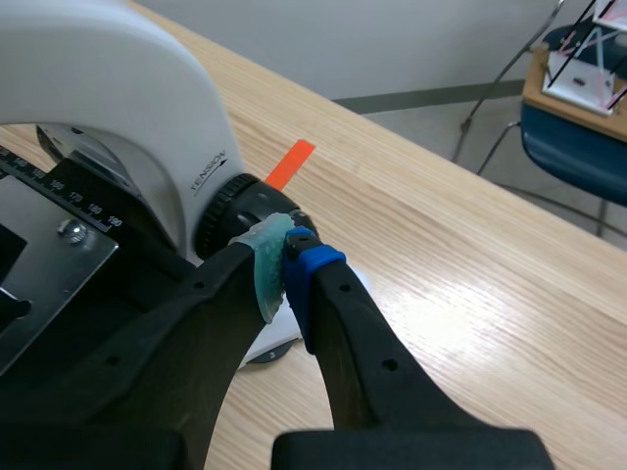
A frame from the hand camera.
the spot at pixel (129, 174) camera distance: 15.2 cm
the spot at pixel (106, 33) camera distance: 10.8 cm
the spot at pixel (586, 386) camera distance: 31.7 cm
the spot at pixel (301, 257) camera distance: 10.6 cm
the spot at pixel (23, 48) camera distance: 9.2 cm
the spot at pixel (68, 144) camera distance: 17.2 cm
